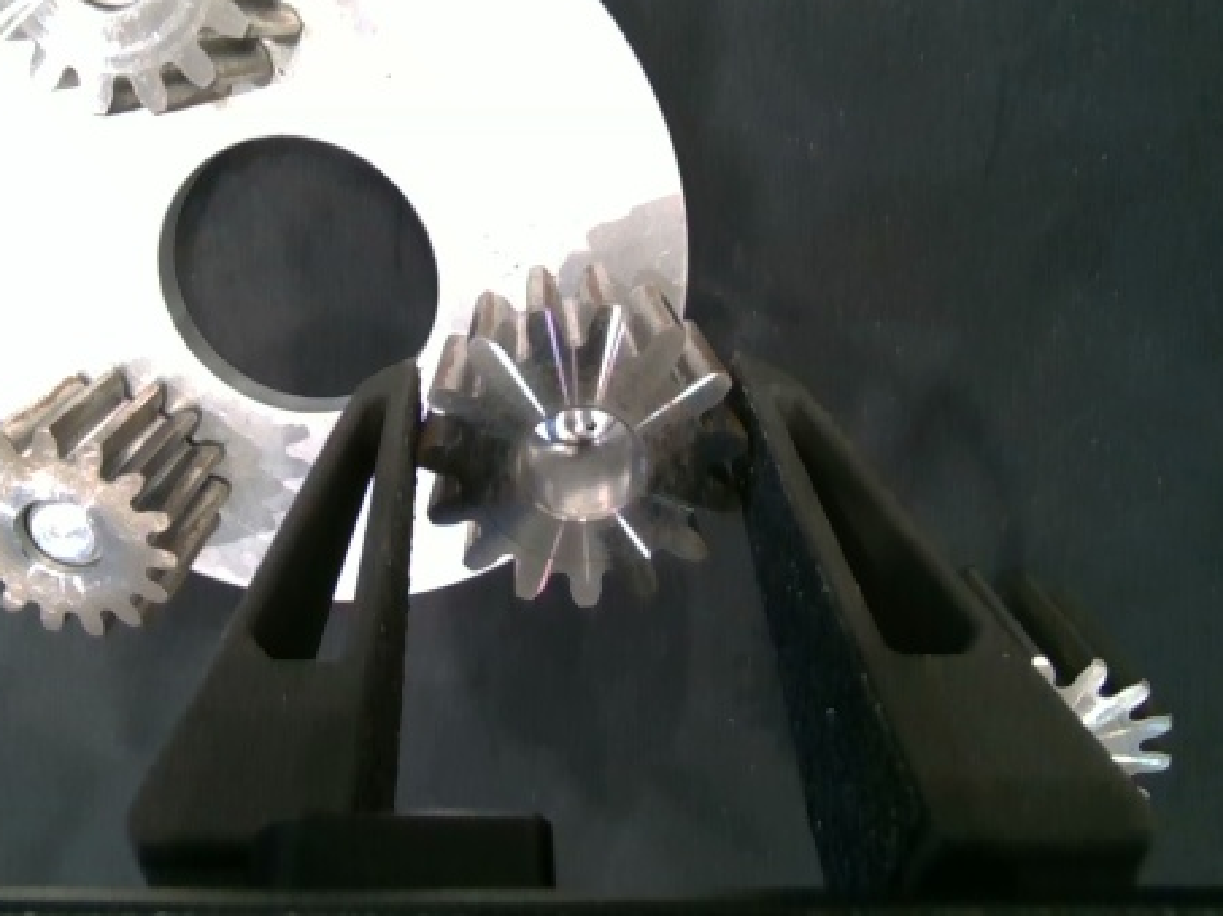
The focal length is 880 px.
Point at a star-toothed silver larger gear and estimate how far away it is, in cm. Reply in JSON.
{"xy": [576, 387], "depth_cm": 10.6}
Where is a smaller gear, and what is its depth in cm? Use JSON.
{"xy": [1129, 728], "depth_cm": 15.7}
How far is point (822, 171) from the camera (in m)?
0.149
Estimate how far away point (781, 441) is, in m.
0.100
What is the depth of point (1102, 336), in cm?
15.8
